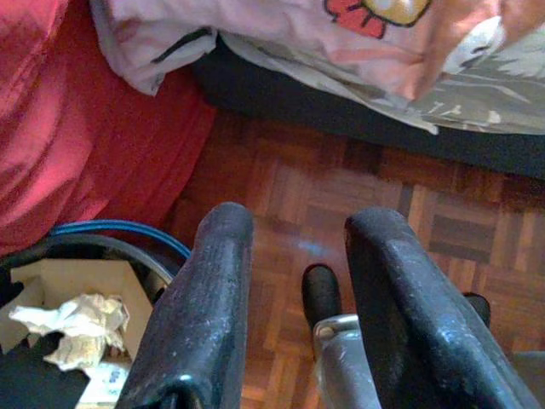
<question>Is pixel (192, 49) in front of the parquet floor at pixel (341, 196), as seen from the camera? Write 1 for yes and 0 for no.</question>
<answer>1</answer>
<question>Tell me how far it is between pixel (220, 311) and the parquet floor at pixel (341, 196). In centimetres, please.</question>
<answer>63.9</answer>
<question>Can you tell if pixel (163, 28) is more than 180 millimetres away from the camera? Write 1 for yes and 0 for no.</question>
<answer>1</answer>
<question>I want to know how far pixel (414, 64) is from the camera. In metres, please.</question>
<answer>0.290</answer>
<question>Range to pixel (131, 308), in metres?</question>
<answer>0.477</answer>
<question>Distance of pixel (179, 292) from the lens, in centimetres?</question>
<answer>6.3</answer>
